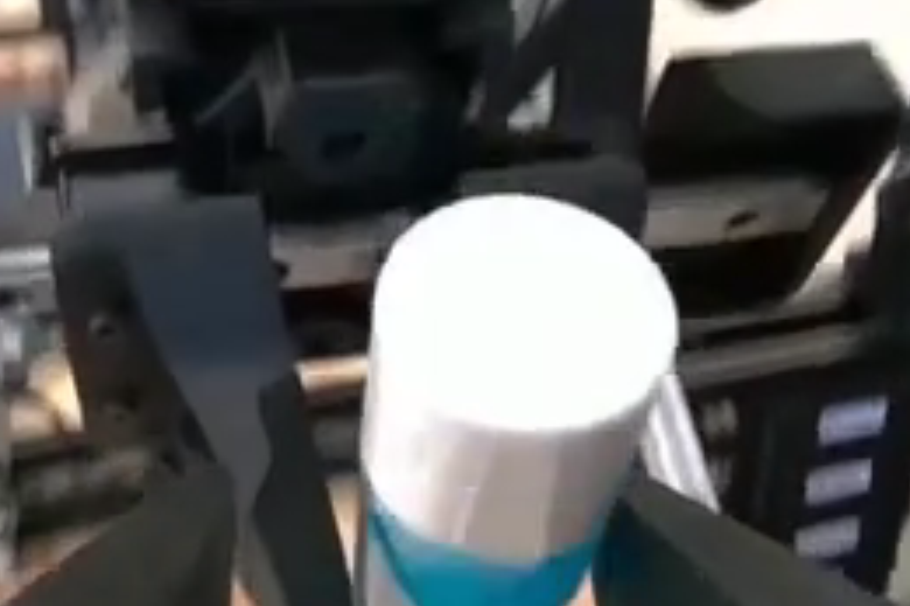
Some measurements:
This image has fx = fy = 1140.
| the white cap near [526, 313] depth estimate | 3.2 inches. |
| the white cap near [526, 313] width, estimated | 0.8 inches. |
